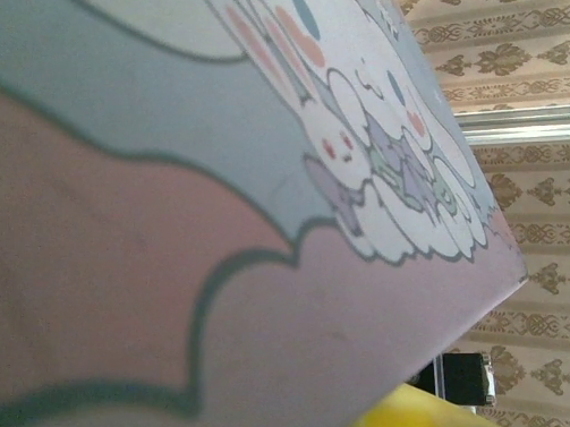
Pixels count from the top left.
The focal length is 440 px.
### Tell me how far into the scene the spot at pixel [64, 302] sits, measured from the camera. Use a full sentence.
The estimated depth of the spot at pixel [64, 302] from the camera is 3.9 cm.

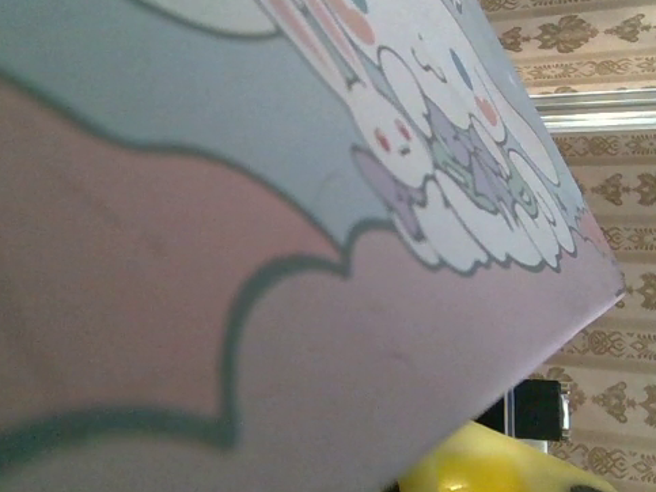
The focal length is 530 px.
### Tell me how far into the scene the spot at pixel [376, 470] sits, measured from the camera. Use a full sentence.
The estimated depth of the spot at pixel [376, 470] from the camera is 5.6 cm.

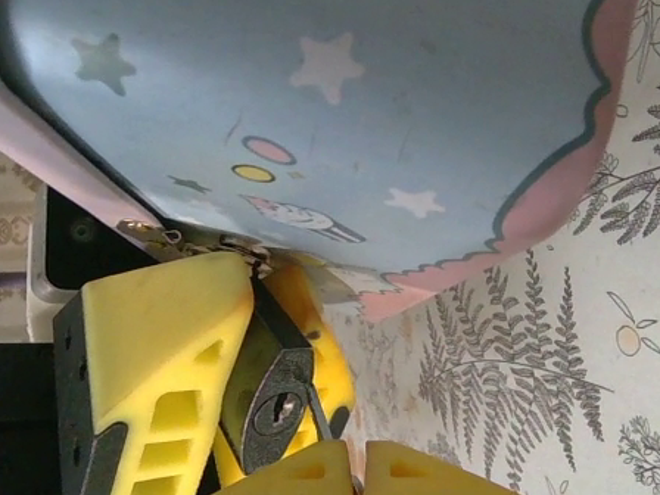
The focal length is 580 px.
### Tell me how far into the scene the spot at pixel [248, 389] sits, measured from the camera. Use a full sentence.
The estimated depth of the spot at pixel [248, 389] from the camera is 11.3 cm.

